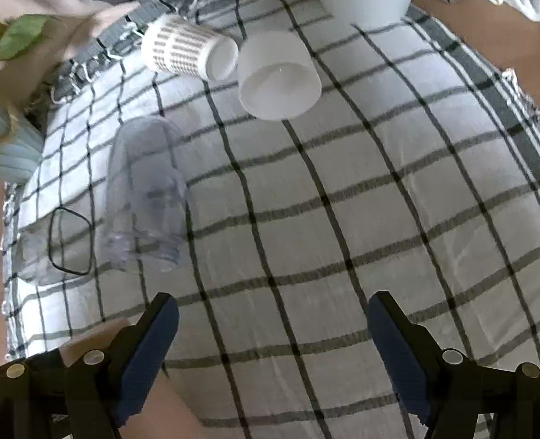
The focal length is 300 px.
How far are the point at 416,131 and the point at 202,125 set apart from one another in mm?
201

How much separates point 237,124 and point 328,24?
0.17 meters

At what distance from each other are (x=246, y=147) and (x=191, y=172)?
2.24 inches

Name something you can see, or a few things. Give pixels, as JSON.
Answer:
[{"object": "pink cup", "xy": [165, 418]}]

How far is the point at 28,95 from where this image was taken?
0.38 meters

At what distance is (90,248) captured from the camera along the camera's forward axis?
0.28 meters

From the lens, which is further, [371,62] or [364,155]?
[371,62]

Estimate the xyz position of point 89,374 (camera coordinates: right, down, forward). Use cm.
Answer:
(-5.0, 4.3, 6.4)

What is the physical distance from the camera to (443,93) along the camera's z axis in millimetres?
224

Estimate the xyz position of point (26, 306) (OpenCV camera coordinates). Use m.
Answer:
(-0.327, 0.118, 0.292)

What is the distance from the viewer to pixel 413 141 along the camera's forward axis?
0.724 ft

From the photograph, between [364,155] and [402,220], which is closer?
[402,220]

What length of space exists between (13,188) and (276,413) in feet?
1.75

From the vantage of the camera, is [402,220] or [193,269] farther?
[193,269]

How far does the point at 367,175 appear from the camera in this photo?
0.22 meters

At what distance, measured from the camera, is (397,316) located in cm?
9.0

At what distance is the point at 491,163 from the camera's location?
0.20 metres

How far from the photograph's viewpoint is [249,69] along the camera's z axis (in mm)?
214
